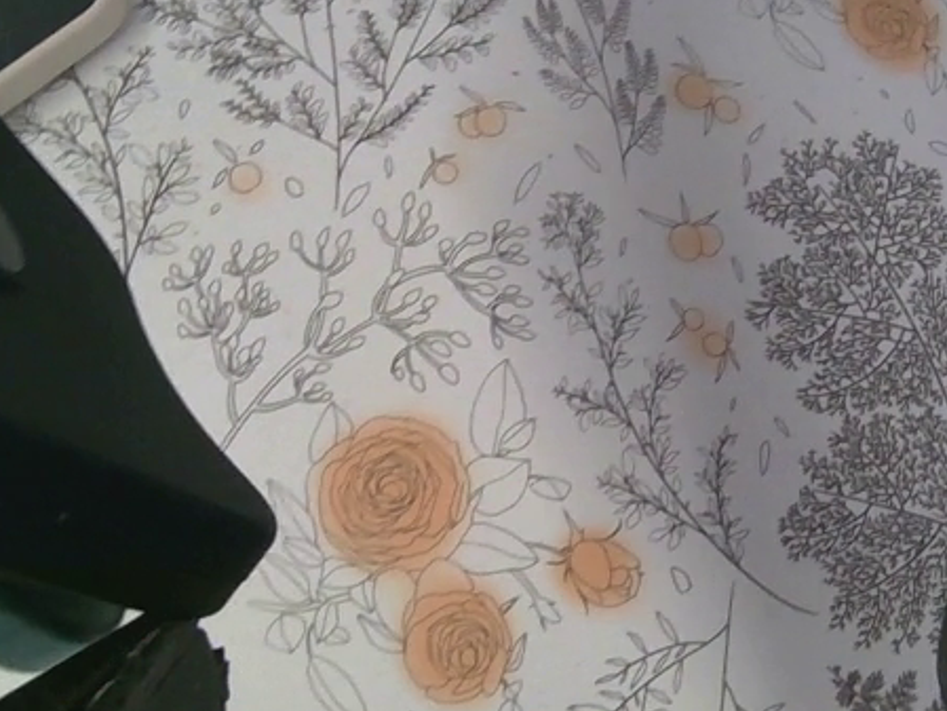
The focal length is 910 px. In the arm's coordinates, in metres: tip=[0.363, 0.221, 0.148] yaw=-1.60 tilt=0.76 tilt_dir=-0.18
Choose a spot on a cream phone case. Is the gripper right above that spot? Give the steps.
Cream phone case: at (17, 83)
Going straight down, the gripper lands at: (533, 625)
Offset right in the picture ≈ -0.142 m
Offset up in the picture ≈ 0.139 m
Picture right, in the arm's axes = (cos(yaw), sin(yaw)) = (cos(-1.60), sin(-1.60)) = (-0.029, -1.000)
Picture up, in the arm's axes = (-sin(yaw), cos(yaw)) = (1.000, -0.029)
Move = offset right * picture right + offset up * picture up = -0.142 * (-0.029, -1.000) + 0.139 * (1.000, -0.029) = (0.143, 0.138) m
Goal = tip + move = (0.363, 0.221) + (0.143, 0.138) = (0.506, 0.359) m
Distance to move = sqrt(0.143^2 + 0.138^2) = 0.199 m
Lined up (within 0.02 m)? 0.199 >= 0.02, so no
